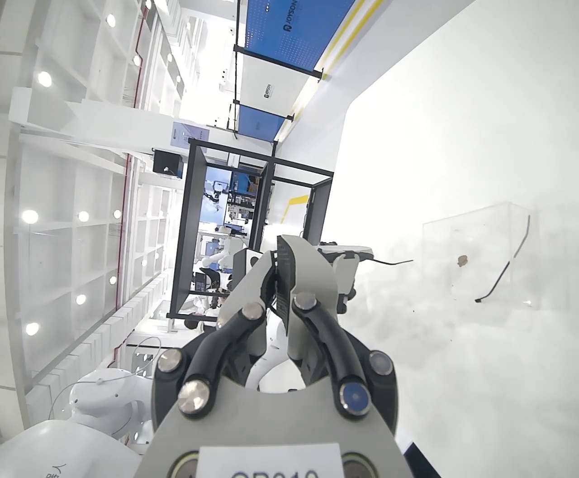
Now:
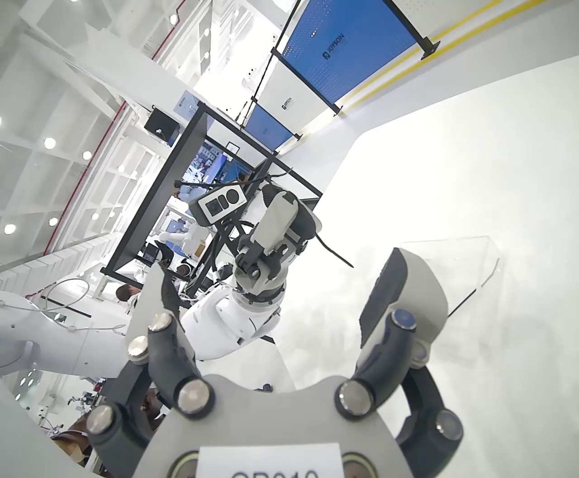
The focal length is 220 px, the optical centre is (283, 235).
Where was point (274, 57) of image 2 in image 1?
[238, 53]
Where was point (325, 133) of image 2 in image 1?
[316, 103]
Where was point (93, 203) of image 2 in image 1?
[138, 252]
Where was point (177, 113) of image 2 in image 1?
[174, 146]
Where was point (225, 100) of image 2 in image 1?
[211, 113]
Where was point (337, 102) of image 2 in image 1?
[316, 66]
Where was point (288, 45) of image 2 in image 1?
[247, 33]
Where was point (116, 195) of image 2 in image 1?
[154, 237]
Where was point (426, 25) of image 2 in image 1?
out of view
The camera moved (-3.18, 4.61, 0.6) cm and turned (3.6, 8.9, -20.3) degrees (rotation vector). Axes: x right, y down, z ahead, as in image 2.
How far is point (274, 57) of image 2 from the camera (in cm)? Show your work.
In image 1: (238, 53)
Lens distortion: too large to triangulate
Estimated depth ≈ 237.7 cm
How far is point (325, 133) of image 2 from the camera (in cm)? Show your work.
In image 1: (316, 103)
Lens distortion: small
Corrected for the turn = (316, 103) rotated by (-3.6, -8.9, 20.3) degrees = (321, 136)
Parallax in x = 321 − 325 = -4 px, too small to triangulate
Estimated depth ≈ 278.6 cm
